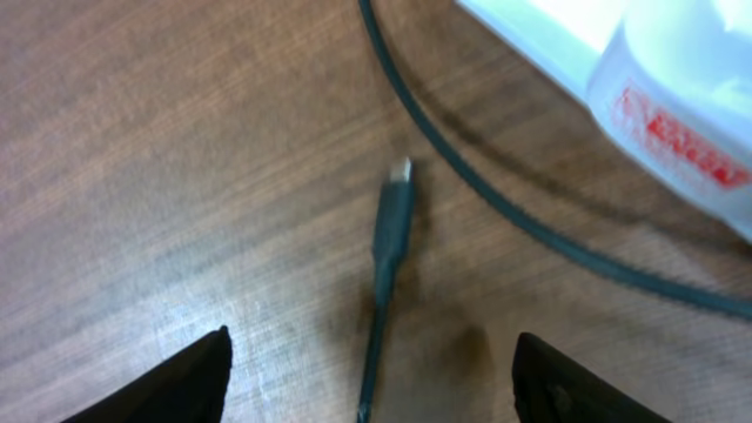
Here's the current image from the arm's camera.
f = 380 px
[request] If a point cloud filter discards everything nearer than a cutoff distance, which of the socket at x=670, y=118 or the charger at x=391, y=229 could survive while the other is cut?
[reply] the charger
[request] To focus on the socket at x=670, y=118 instead of the charger at x=391, y=229, should a photographer set the lens farther or nearer?
[reply] nearer
[request] Suppose the charger at x=391, y=229 and the socket at x=670, y=118 trade spots. Would the charger at x=391, y=229 then be the one farther right in the image?
[reply] yes
[request] A point further along the ray from the socket at x=670, y=118 past the charger at x=391, y=229 lies on which side of the charger at x=391, y=229, left or right?
[reply] left
[request] Which side of the photo, bottom or top, should a crop start from so that the charger at x=391, y=229 disappears before the socket at x=670, y=118?
[reply] bottom
[request] Using the usual image convention with the origin at the top-left corner, which has a smaller row index: the charger at x=391, y=229 or the socket at x=670, y=118?
[reply] the socket
